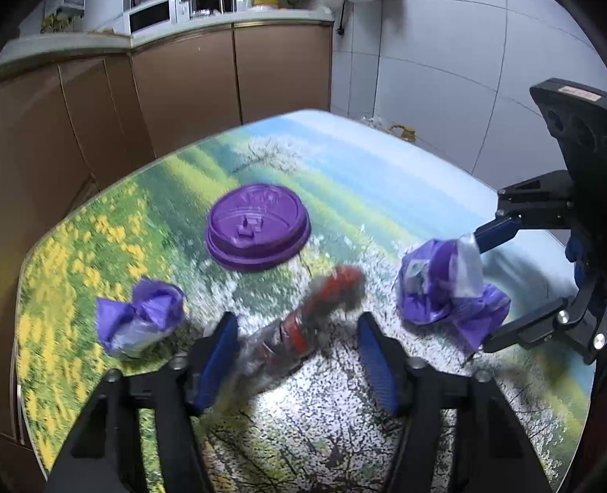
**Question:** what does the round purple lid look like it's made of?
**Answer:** plastic

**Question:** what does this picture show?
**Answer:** a robot gripper is reaching over a table with a colorful landscape print, where a few bits of litter are lying, while another gripper holds a crumpled purple wrapper on the right.

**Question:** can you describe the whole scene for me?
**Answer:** two black grippers with blue finger pads are working over a table printed with yellow flowers, green fields and pale blossoms. a purple lid, crumpled purple wrappers and a blurry clear and red item are on or just above it. behind the table there are brown cabinets with a pale countertop and a white tiled wall.

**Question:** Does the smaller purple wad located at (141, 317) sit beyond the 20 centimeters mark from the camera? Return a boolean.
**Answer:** False

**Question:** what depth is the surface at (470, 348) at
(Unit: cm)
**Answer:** 12 centimeters

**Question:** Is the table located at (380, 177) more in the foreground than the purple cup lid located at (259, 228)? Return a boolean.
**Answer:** False

